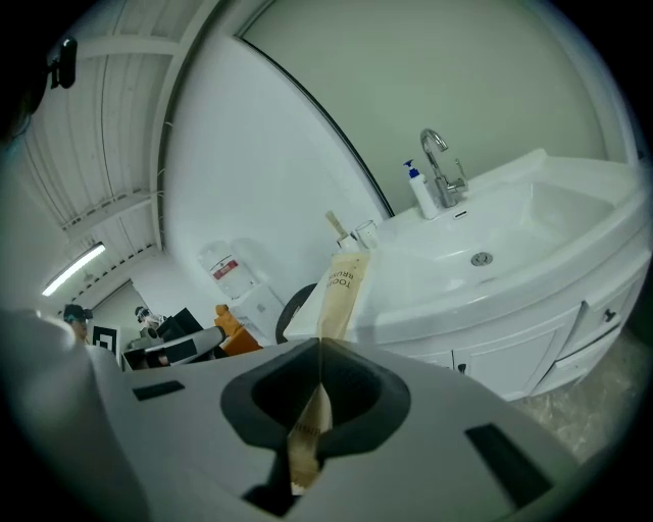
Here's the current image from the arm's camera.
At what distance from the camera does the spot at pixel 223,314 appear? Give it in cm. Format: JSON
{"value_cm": 196.2}
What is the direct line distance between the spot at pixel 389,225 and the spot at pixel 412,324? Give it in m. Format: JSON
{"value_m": 0.458}
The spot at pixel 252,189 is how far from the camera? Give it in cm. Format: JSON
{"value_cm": 79.4}
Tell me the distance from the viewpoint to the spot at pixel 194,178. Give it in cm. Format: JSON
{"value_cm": 99.1}
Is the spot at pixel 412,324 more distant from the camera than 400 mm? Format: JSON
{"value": false}
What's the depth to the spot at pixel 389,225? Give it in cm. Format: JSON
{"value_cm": 56.6}
